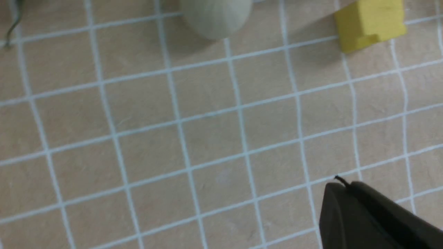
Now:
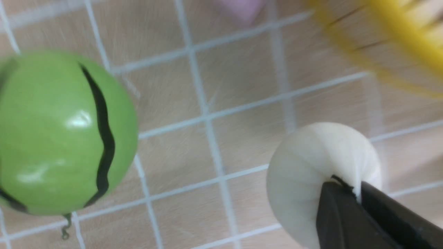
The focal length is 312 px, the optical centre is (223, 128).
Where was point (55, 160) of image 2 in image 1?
out of view
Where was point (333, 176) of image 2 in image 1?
moved
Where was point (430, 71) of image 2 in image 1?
out of view
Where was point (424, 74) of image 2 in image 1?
out of view
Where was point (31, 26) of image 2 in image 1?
out of view
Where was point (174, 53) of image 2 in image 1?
out of view
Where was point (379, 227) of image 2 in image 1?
on the gripper
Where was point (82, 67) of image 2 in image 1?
out of view
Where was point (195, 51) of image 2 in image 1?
out of view
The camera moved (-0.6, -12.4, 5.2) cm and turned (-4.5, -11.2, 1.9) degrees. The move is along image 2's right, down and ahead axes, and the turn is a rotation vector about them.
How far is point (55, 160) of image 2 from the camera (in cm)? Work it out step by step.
Match in image 1: out of view, so can't triangulate
Estimated depth ~ 11.6 cm
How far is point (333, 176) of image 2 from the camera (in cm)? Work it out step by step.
Match in image 1: it moved, so can't triangulate
Estimated depth ~ 11.0 cm
